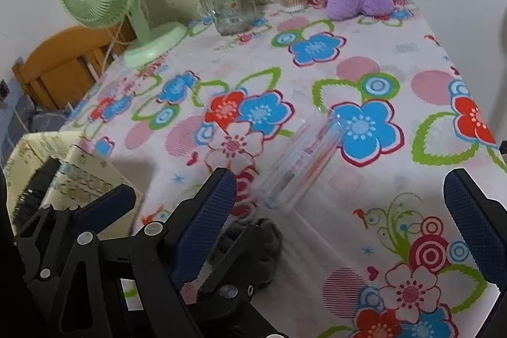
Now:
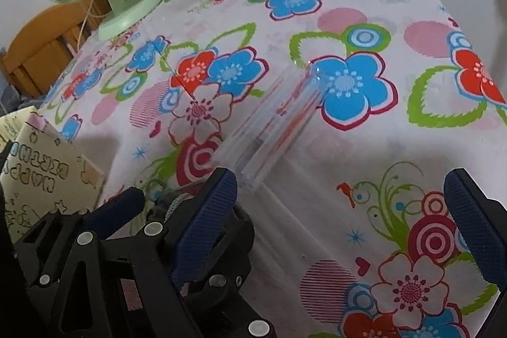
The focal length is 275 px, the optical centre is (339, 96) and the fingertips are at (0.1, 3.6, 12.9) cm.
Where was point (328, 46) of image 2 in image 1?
[346, 93]
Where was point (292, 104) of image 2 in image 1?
[317, 144]
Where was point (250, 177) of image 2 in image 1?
[283, 203]
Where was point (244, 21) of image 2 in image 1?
[269, 65]
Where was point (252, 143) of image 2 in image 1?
[285, 176]
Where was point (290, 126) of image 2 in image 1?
[316, 163]
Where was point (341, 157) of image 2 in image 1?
[357, 188]
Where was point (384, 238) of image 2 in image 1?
[390, 252]
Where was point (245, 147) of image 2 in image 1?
[279, 179]
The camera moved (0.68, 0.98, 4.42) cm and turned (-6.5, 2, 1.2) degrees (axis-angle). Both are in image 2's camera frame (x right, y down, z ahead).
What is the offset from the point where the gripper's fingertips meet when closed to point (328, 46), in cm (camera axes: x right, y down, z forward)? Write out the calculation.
Same point in image 1: (346, 93)
Lens distortion: small
Corrected for the turn = (346, 93) rotated by (6.5, -2, -1.2) degrees = (336, 62)
Disparity in y = 62 - 46 = 16 px
Pixels from centre = 62 - 96 = -34 px
Depth = (focal length · move down - pixels from centre · move ahead) / disparity = (275 · 0.98 - (-34) · 4.42) / 16 = (269.5 - (-150.28)) / 16 = 419.78 / 16 = 26.2 cm
Right of the camera = (x - centre x) · depth / focal length = (328 - 339) · 26.2 / 275 = -1.0 cm
Down from the camera = (y - centre y) · depth / focal length = (46 - 96) · 26.2 / 275 = -4.8 cm
Offset = (right, down, depth) - fingertips = (-1.0, -4.8, 26.2) - (0.1, 3.6, 12.9) = (-1.1, -8.4, 13.3) cm
Between the fingers? no
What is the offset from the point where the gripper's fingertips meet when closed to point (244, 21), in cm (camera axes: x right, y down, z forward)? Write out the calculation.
Same point in image 1: (269, 65)
Lens distortion: too large to triangulate
Estimated depth ≈ 32.0 cm
Right of the camera ≈ -11.9 cm
Down from the camera ≈ -9.4 cm
Offset = (right, down, depth) - fingertips = (-11.9, -9.4, 32.0) - (0.1, 3.6, 12.9) = (-12.0, -13.0, 19.1) cm
Between the fingers? no
